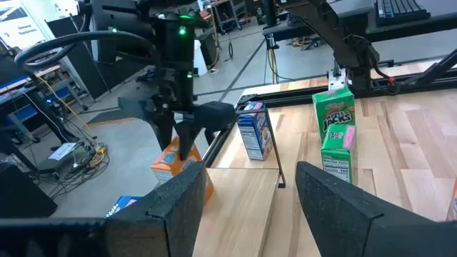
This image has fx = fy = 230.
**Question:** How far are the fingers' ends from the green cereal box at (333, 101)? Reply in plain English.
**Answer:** The green cereal box at (333, 101) is located 406 millimetres from the end effector's fingertips.

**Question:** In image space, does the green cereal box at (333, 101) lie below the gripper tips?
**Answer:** No.

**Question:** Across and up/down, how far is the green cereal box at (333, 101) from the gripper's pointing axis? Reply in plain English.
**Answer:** In the gripper frame, pointing the fingers straight at the green cereal box at (333, 101) calls for a shift of 193 millimetres to the right and 45 millimetres down.

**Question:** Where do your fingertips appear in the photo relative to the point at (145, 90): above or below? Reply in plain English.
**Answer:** In the photo, the fingertips are below the point at (145, 90).

